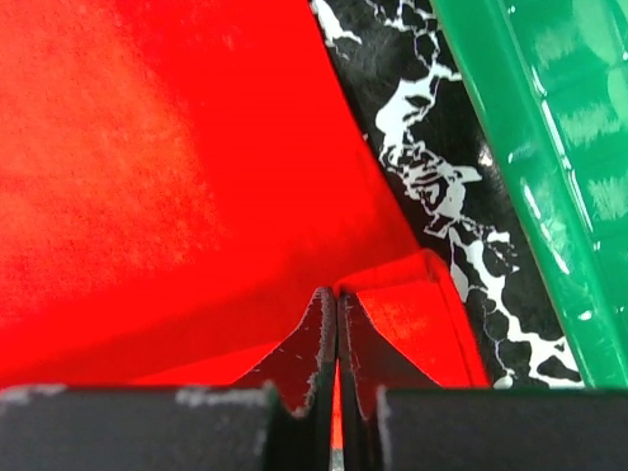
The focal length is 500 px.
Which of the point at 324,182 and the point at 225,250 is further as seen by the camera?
the point at 225,250

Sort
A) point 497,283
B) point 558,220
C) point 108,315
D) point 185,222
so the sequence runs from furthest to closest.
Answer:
point 108,315, point 185,222, point 497,283, point 558,220

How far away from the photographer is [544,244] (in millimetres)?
111

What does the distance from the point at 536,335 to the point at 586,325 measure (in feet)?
0.249

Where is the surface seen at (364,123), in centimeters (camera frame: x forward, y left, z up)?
(17.3, -1.8, 3.9)

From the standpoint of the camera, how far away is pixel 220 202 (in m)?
0.197

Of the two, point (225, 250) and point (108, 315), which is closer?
point (225, 250)

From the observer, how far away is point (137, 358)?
0.773 ft

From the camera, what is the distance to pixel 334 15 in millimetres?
163

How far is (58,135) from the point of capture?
20.2 centimetres

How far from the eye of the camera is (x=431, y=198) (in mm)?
177

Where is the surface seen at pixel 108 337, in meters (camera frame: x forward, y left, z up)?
(0.235, 0.095, -0.047)

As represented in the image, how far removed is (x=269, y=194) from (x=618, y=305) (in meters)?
0.135

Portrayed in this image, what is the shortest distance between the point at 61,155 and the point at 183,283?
0.071 m

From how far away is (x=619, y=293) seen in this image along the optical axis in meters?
0.172

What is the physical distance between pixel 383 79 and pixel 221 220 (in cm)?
8.3

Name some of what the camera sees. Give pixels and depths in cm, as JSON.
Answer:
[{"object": "red hem", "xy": [419, 309], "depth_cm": 18.9}]

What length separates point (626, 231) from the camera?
16.3cm
